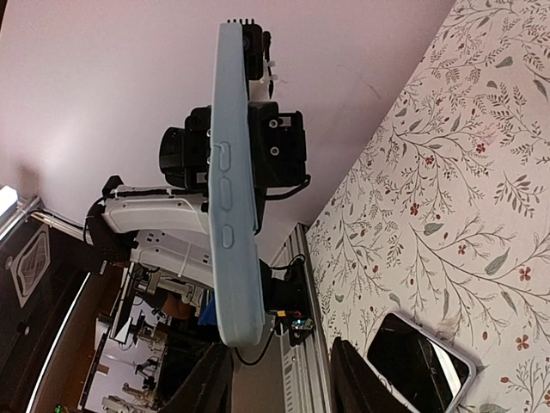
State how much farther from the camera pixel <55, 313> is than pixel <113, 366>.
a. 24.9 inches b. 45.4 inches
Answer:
a
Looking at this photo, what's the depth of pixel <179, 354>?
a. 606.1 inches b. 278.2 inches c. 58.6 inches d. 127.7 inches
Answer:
d
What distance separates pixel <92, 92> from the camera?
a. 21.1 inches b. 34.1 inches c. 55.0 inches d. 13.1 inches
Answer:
a
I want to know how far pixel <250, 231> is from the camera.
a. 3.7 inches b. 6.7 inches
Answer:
a
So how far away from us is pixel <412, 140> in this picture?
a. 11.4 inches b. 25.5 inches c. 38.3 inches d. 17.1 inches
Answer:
d
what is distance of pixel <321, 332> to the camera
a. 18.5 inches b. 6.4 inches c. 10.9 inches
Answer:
a
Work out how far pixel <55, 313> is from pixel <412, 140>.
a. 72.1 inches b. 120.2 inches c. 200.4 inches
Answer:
c
